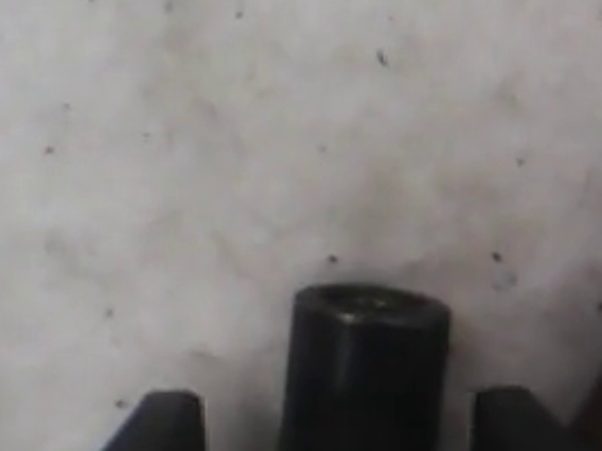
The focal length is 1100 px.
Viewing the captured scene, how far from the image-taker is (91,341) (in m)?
0.14

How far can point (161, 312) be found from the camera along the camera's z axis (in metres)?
0.14

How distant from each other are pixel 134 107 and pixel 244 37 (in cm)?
1.6

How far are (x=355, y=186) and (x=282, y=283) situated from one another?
0.01 meters

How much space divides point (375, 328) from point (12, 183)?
48 mm

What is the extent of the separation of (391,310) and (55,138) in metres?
0.04

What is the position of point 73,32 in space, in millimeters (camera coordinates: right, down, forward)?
(-27, -23, 131)

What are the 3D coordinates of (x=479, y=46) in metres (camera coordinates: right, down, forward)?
(0.021, -0.021, 0.129)

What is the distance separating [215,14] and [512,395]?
2.19 inches

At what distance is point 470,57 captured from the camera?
0.13 metres

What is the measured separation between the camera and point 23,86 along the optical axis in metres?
0.13

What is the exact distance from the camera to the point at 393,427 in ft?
0.39

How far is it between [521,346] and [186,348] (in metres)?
0.04

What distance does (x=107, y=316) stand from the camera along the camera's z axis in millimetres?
135

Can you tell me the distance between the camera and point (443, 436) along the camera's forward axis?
0.14m

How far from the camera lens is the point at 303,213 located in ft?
0.43

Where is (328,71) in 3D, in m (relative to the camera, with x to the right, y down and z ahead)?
(0.003, -0.018, 0.130)

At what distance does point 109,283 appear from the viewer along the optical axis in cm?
13.5
